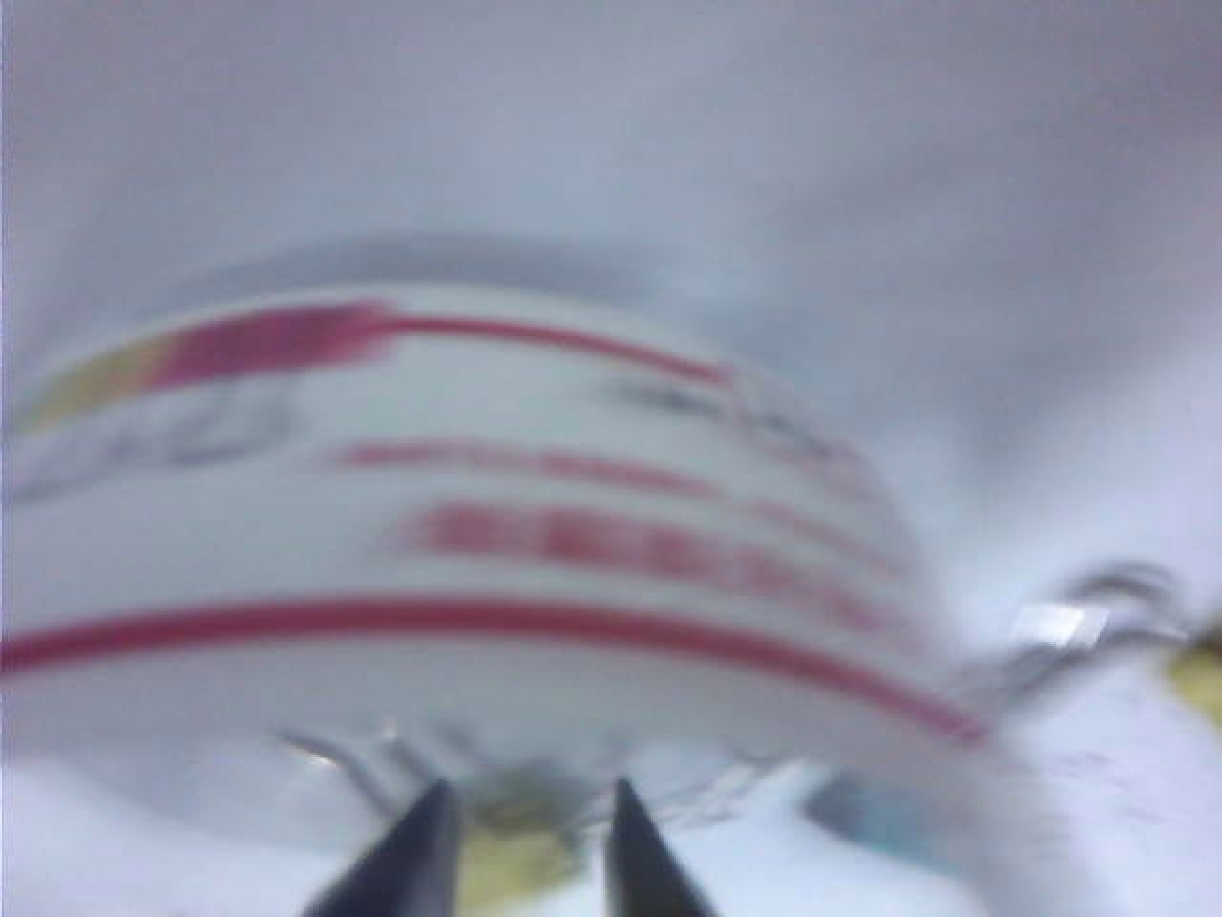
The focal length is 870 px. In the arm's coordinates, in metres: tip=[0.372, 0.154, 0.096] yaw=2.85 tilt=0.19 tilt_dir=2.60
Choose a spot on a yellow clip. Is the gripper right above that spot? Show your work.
Yellow clip: at (499, 860)
Spot straight below the gripper: (535, 731)
Error right in the image ≈ -0.006 m
Error up in the image ≈ -0.029 m
Image right, in the arm's axes = (cos(yaw), sin(yaw)) = (cos(2.85), sin(2.85)) = (-0.958, 0.287)
Image up, in the arm's axes = (-sin(yaw), cos(yaw)) = (-0.287, -0.958)
Move = error right * image right + error up * image up = -0.006 * (-0.958, 0.287) + (-0.029) * (-0.287, -0.958) = (0.014, 0.026) m
Goal = tip + move = (0.372, 0.154) + (0.014, 0.026) = (0.386, 0.180) m
Length of the move = sqrt(0.014^2 + 0.026^2) = 0.030 m
Lined up (within 0.02 m)? 0.030 >= 0.02, so no
